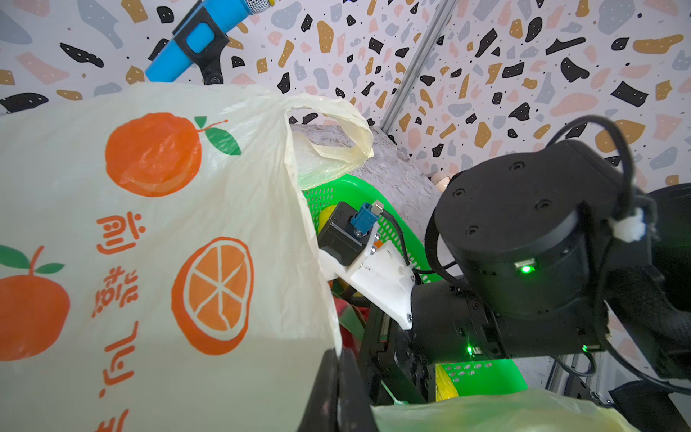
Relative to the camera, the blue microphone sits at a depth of 25 cm.
